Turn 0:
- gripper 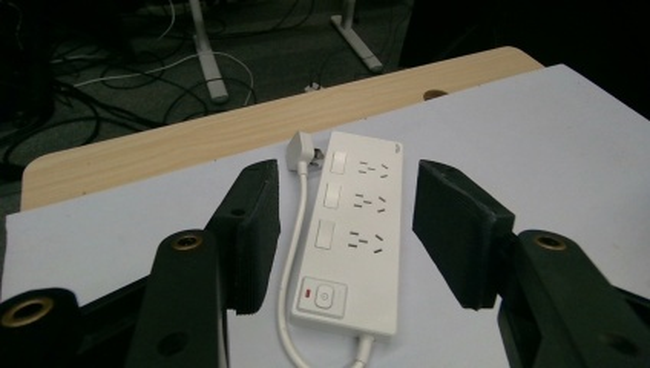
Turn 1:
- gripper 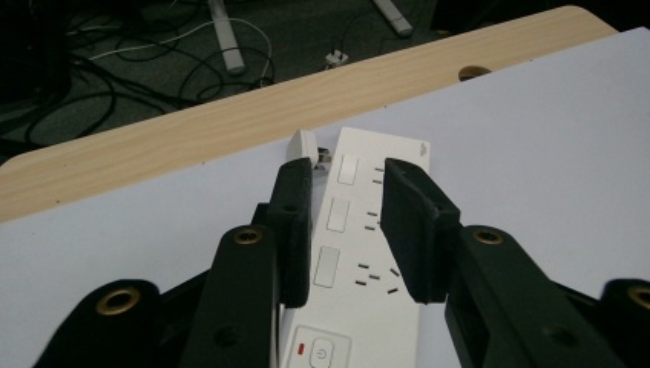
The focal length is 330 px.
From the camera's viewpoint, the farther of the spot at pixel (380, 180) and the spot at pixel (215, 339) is the spot at pixel (380, 180).
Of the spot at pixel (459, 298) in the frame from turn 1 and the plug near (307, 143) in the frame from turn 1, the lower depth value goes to the spot at pixel (459, 298) in the frame from turn 1.
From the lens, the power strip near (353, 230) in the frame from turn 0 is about 31.1 cm away.
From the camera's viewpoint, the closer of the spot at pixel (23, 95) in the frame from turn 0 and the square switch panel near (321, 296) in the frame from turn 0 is the square switch panel near (321, 296) in the frame from turn 0.
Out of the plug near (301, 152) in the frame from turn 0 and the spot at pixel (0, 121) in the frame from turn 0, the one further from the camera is the spot at pixel (0, 121) in the frame from turn 0.
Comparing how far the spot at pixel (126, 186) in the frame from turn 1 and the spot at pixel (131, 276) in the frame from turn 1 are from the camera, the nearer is the spot at pixel (131, 276) in the frame from turn 1.
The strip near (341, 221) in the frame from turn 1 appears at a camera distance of 26.5 cm.
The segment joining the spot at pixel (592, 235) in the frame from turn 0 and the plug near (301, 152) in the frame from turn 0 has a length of 32.8 cm.
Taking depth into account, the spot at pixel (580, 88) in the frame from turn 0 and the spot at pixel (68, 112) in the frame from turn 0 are 161.2 cm apart.
